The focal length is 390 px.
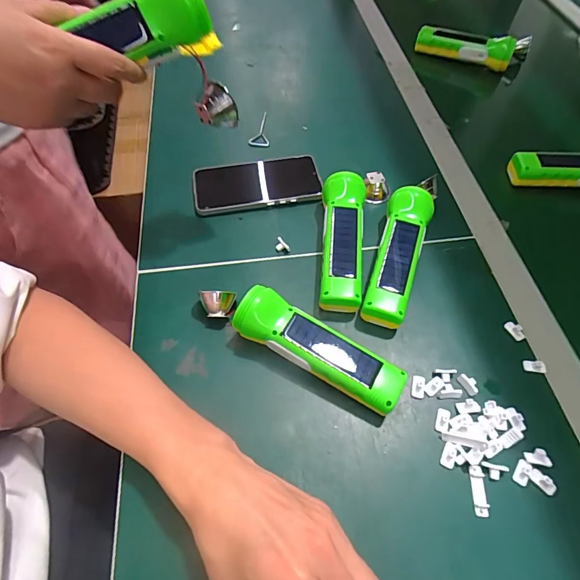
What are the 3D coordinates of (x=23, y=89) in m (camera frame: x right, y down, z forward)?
(-0.181, -0.136, 0.264)

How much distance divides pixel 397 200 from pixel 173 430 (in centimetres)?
32.9

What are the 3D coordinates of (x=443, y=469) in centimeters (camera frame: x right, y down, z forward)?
(13.0, 15.2, 33.7)

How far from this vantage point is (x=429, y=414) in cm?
36.2

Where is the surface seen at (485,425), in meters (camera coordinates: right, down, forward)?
(0.174, 0.120, 0.352)

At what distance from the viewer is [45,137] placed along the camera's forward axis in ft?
1.33

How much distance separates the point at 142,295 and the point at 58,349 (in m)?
0.12

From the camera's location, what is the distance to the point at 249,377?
37.7 cm

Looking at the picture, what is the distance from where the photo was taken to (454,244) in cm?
47.0

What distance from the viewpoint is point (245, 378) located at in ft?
1.24

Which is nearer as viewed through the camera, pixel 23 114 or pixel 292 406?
pixel 23 114

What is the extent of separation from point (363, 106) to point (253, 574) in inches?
28.68

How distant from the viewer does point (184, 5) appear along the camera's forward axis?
29.9 cm

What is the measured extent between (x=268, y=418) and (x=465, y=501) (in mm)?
175

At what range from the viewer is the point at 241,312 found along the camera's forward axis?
1.225ft

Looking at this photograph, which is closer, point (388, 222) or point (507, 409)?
point (507, 409)

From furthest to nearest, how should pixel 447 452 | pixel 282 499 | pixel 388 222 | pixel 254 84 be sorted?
pixel 254 84 → pixel 388 222 → pixel 447 452 → pixel 282 499

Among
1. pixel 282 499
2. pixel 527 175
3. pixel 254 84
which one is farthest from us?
pixel 254 84

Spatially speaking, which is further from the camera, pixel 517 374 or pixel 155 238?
pixel 155 238

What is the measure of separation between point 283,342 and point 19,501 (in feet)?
0.98

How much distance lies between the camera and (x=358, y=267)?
0.40 metres

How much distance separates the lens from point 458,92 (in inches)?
29.05

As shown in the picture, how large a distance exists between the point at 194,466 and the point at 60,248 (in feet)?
0.95
